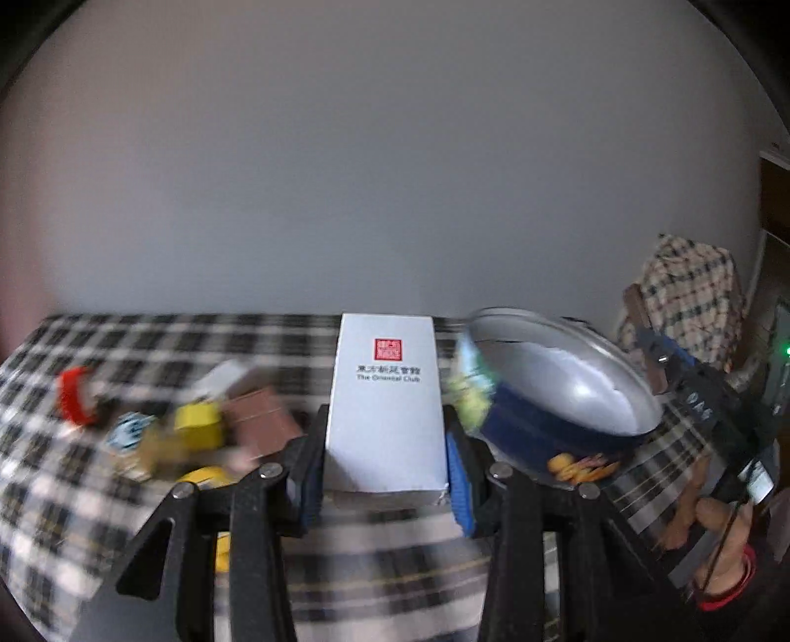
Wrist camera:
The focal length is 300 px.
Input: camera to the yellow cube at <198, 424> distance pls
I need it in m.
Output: ~0.191 meters.
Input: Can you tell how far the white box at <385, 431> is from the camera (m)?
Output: ~0.097 meters.
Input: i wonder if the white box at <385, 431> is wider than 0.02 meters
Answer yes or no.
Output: Yes.
